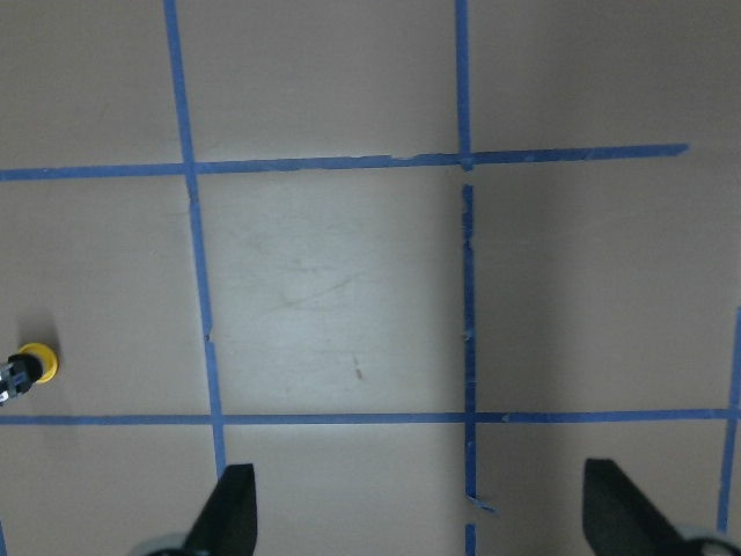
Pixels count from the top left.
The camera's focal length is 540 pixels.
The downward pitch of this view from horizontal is 78 deg.
